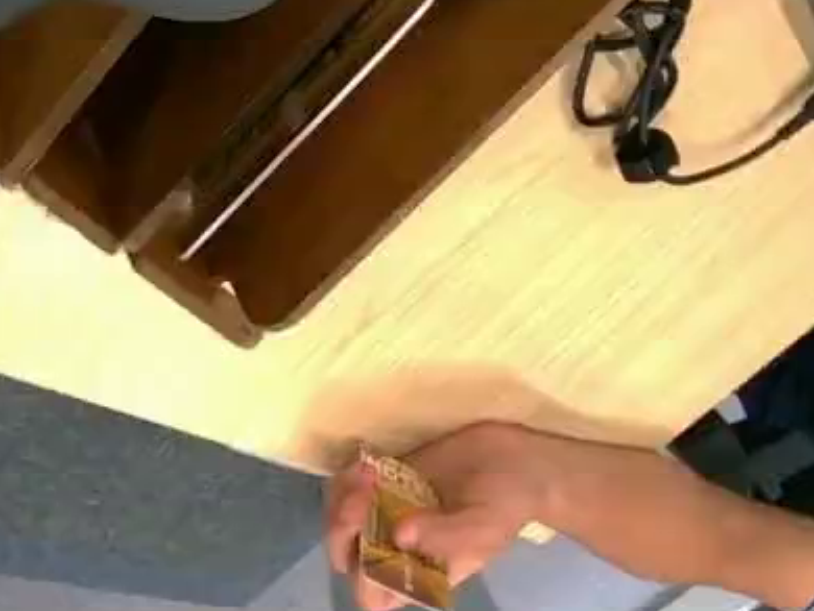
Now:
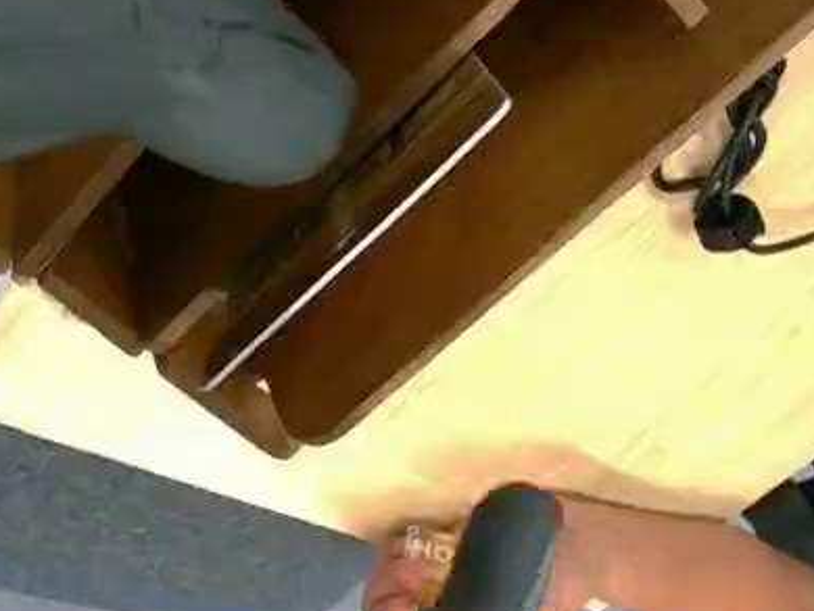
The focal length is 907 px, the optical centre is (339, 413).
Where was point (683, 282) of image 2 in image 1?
[607, 214]
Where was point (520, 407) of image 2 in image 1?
[461, 340]
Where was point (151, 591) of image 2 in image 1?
[106, 563]
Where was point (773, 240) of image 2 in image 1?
[688, 172]
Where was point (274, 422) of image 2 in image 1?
[238, 314]
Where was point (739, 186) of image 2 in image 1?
[655, 120]
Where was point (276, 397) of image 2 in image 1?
[240, 293]
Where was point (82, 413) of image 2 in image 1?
[45, 351]
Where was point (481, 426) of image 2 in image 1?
[424, 359]
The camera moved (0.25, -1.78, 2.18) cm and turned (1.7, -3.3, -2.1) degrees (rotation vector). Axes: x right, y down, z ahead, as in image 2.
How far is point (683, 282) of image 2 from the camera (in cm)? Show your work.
Match in image 1: (607, 214)
Lens distortion: small
With the camera's turn undone = (607, 214) rotated by (-1.7, 3.3, 2.1) degrees = (670, 250)
Parallax in y = 250 - 282 = -32 px
Pixels from centre = 250 - 413 = -163 px
Depth = (focal length * move down - pixels from centre * move ahead) / parallax = (907 * (-1.78) - (-163) * 2.18) / (-32) = (-1614.46 - (-355.34)) / (-32) = -1259.12 / (-32) = 39.3 cm
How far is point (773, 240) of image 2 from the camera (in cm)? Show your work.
Match in image 1: (688, 172)
Lens distortion: small
With the camera's turn undone = (688, 172) rotated by (-1.7, 3.3, 2.1) degrees = (755, 209)
Parallax in y = 209 - 240 = -31 px
Pixels from centre = 209 - 413 = -204 px
Depth = (focal length * move down - pixels from centre * move ahead) / parallax = (907 * (-1.78) - (-204) * 2.18) / (-31) = (-1614.46 - (-444.72)) / (-31) = -1169.74 / (-31) = 37.7 cm
